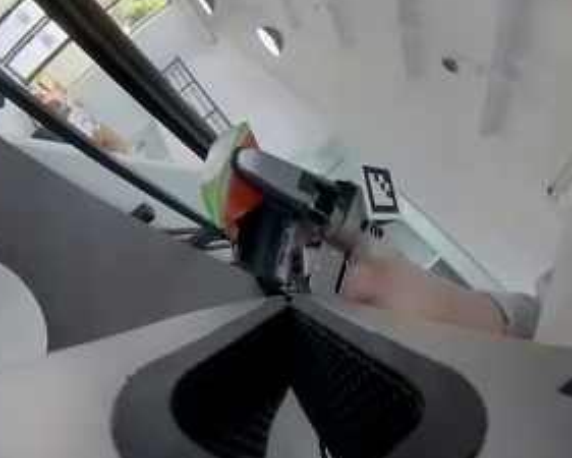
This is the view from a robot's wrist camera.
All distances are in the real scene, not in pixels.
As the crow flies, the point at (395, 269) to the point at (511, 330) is 17.4 cm.
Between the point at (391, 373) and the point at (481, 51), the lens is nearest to the point at (391, 373).
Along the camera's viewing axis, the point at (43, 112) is 50.8 cm out.
